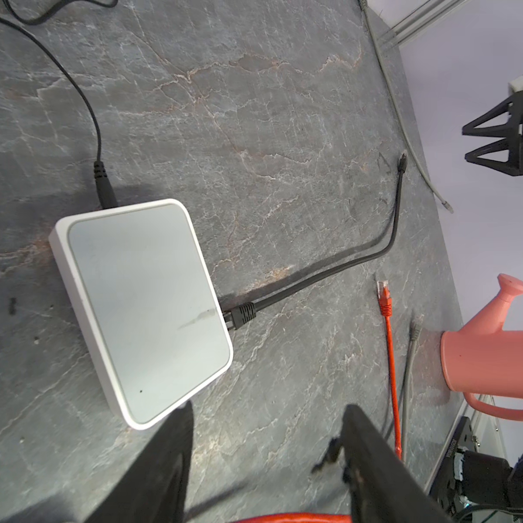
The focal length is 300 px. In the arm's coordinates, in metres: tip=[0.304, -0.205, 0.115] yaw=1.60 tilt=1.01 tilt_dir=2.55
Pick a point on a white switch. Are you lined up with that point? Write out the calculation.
White switch: pixel (141, 307)
Going straight down, the gripper lands at: (152, 400)
Offset right in the image ≈ -0.011 m
Offset up in the image ≈ 0.043 m
Image right, in the arm's axes = (cos(yaw), sin(yaw)) = (cos(1.60), sin(1.60)) = (-0.029, 1.000)
Image up, in the arm's axes = (-sin(yaw), cos(yaw)) = (-1.000, -0.029)
Move = offset right * image right + offset up * image up = -0.011 * (-0.029, 1.000) + 0.043 * (-1.000, -0.029) = (-0.043, -0.012) m
Target = tip + move = (0.304, -0.205) + (-0.043, -0.012) = (0.261, -0.217) m
Distance to move = sqrt((-0.043)^2 + (-0.012)^2) = 0.045 m
Lined up (within 0.02 m)? 0.045 >= 0.02, so no
